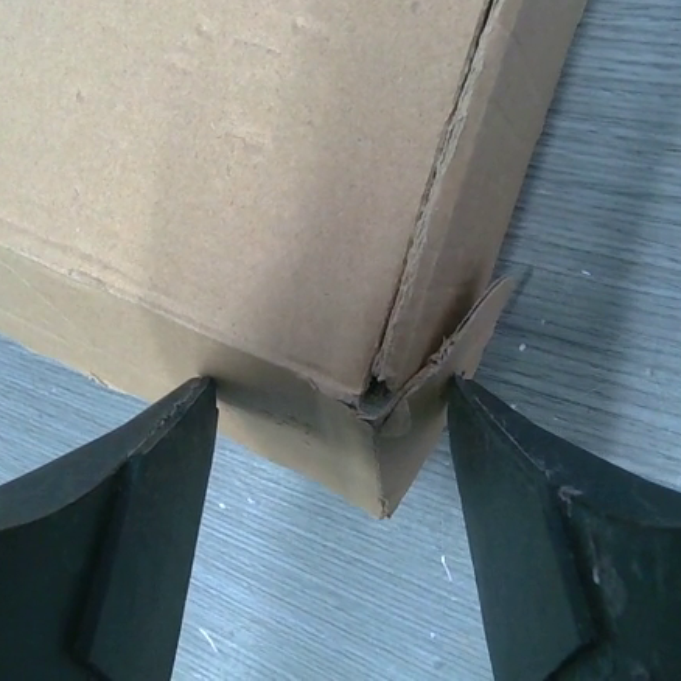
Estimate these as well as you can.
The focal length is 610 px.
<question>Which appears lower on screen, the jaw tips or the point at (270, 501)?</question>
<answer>the point at (270, 501)</answer>
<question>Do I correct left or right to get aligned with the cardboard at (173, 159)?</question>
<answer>left</answer>
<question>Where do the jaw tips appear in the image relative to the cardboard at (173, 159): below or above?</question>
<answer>below</answer>
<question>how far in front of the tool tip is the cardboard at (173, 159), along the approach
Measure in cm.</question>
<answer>2.6</answer>
